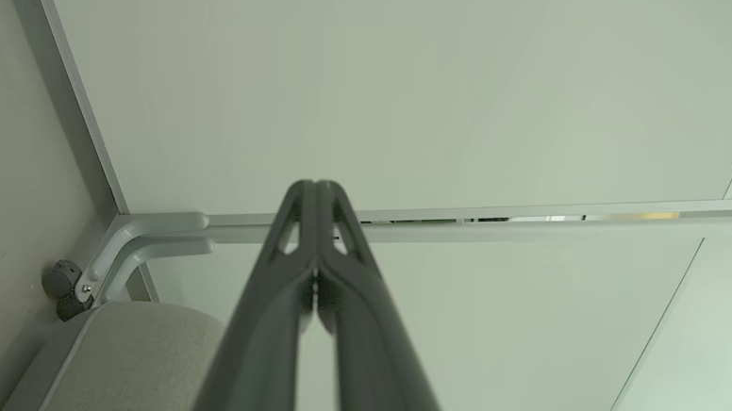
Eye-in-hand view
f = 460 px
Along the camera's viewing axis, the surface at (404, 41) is 0.700 m out.
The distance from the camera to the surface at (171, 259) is 0.959 m.
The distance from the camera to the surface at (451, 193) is 0.891 m.
